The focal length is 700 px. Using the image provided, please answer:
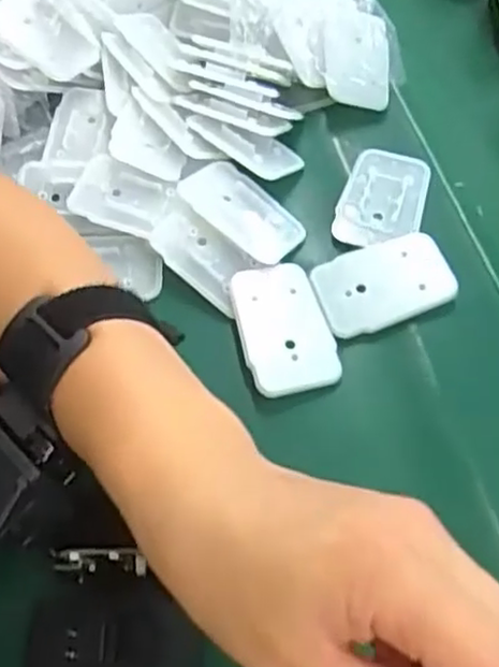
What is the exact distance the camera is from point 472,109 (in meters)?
0.438

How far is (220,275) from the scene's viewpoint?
36.9cm

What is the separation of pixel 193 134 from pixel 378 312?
0.487ft

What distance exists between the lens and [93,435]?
0.808 ft

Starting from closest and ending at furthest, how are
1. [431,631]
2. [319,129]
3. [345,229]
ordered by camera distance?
[431,631]
[345,229]
[319,129]

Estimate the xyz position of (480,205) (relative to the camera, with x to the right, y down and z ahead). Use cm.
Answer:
(13.2, -7.4, 39.9)

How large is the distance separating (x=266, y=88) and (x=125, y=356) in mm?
216

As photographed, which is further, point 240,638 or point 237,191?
point 237,191

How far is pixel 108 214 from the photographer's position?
14.96 inches

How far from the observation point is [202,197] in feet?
1.269

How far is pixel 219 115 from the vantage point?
39.7 cm

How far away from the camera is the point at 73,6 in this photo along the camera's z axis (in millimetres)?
405

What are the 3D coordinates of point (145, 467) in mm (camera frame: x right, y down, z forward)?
(-33, 41, 233)

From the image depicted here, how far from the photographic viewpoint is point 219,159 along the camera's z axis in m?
0.395

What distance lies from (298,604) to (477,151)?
30.8 cm

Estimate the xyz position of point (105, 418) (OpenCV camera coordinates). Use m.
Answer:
(-0.049, 0.027, 0.244)

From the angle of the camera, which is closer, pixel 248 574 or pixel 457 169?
pixel 248 574

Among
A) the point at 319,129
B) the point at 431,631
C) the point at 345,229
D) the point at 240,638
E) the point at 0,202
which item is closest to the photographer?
the point at 431,631

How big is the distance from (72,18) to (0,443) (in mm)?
269

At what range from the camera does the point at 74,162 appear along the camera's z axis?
0.398 m

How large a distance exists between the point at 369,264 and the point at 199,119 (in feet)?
0.434

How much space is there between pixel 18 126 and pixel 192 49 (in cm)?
11.7

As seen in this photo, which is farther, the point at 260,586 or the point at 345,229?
the point at 345,229
